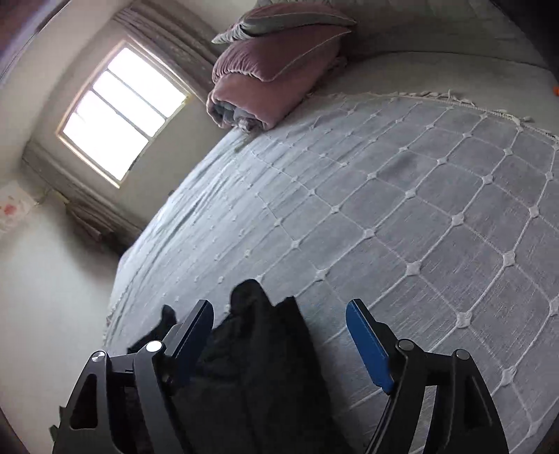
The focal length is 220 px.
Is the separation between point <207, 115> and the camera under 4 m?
Yes

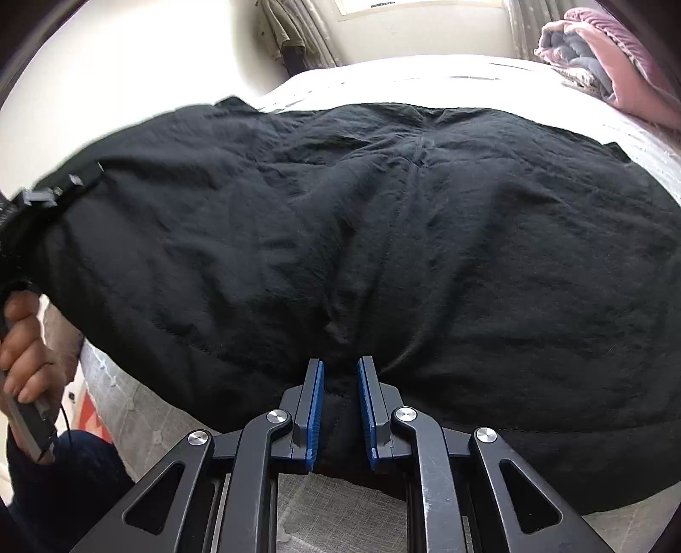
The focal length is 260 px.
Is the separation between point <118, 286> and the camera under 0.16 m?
Yes

